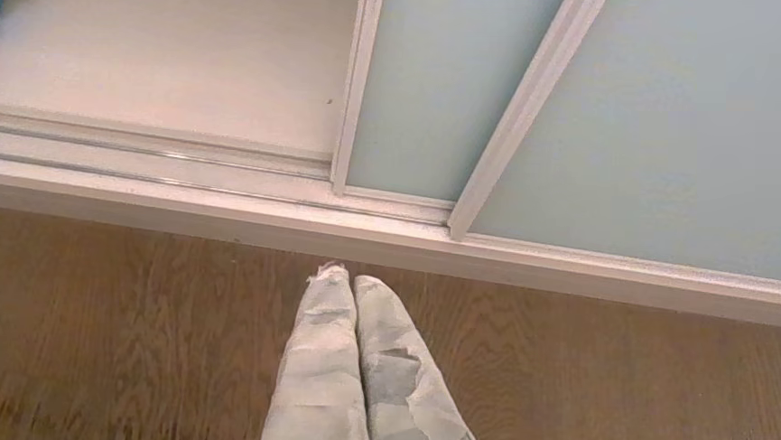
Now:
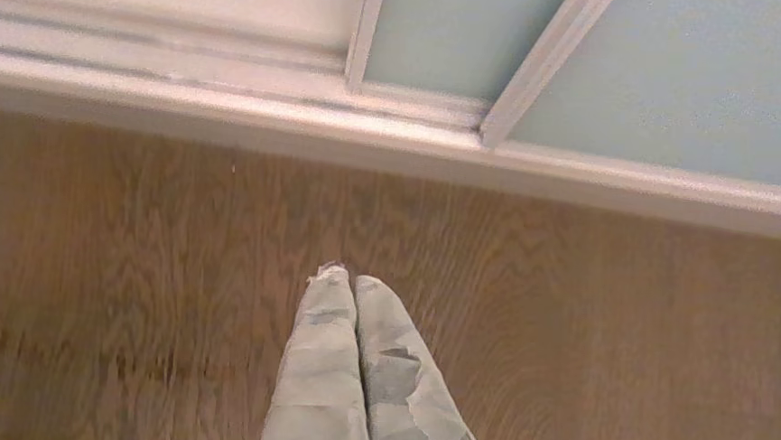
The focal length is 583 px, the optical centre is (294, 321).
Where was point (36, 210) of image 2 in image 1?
[57, 296]
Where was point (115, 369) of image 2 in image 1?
[122, 439]
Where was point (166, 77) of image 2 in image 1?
[175, 183]
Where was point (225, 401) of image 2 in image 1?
out of view
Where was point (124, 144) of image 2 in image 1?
[137, 240]
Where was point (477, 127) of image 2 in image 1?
[444, 223]
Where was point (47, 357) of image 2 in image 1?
[59, 427]
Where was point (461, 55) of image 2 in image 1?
[426, 163]
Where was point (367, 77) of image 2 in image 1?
[348, 182]
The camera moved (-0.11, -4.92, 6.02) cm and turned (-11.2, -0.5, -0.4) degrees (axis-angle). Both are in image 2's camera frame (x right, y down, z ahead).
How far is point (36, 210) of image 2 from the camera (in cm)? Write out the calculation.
Same point in image 1: (57, 296)
Lens distortion: small
Without the rotation = (57, 296) rotated by (11.2, 0.5, 0.4) degrees = (57, 178)
Disparity in y = 178 - 210 = -32 px
Pixels from centre = 178 - 321 = -143 px
Depth = (focal length * move down - pixels from centre * move ahead) / disparity = (583 * (-4.92) - (-143) * 6.02) / (-32) = (-2868.36 - (-860.86)) / (-32) = -2007.5 / (-32) = 62.7 cm
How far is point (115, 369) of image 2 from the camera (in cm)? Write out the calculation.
Same point in image 1: (122, 439)
Lens distortion: small
Without the rotation = (122, 439) rotated by (11.2, 0.5, 0.4) degrees = (130, 322)
Disparity in y = 322 - 369 = -47 px
Pixels from centre = 322 - 321 = 1 px
Depth = (focal length * move down - pixels from centre * move ahead) / disparity = (583 * (-4.92) - 1 * 6.02) / (-47) = (-2868.36 - 6.02) / (-47) = -2874.38 / (-47) = 61.2 cm
